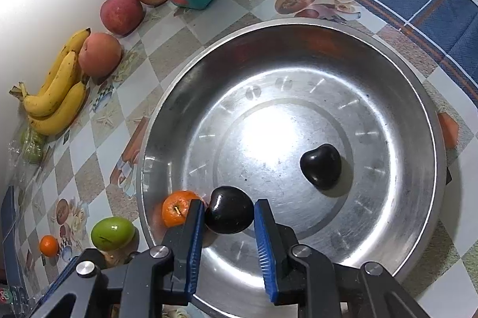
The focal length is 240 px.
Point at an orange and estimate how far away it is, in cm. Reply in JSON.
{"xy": [177, 207], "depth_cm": 17.7}
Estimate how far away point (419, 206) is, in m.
0.11
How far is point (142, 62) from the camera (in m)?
0.30
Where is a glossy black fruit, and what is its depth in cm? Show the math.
Pixel: (230, 210)
Opposite edges: (227, 234), (232, 186)
Size in the image = sqrt((232 - 227)^2 + (234 - 186)^2) = 48 px
Real size ≈ 2.6 cm
Distance from the camera = focal length * real size / size in the image = 240 * 2.6 / 48 = 13.0 cm
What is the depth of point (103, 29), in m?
0.38
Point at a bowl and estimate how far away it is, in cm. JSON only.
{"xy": [421, 157], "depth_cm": 11.4}
